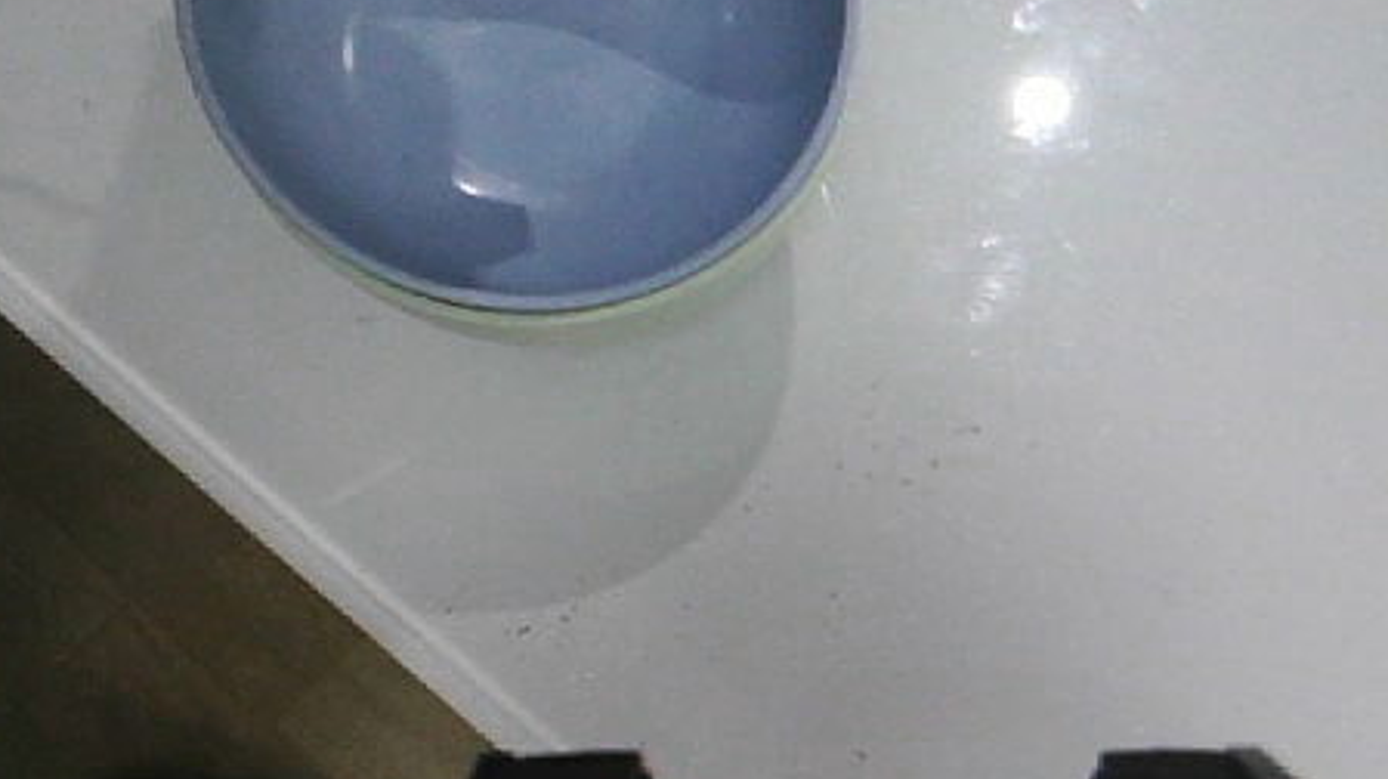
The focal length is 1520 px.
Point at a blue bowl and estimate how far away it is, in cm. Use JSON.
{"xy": [533, 78], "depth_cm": 37.4}
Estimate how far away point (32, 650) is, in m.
1.199
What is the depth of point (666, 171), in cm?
36.9
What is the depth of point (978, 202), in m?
0.387
